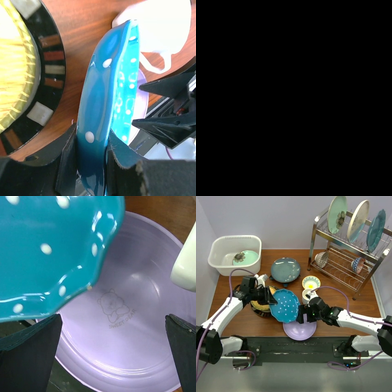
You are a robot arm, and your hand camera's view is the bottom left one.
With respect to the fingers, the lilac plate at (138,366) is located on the right.
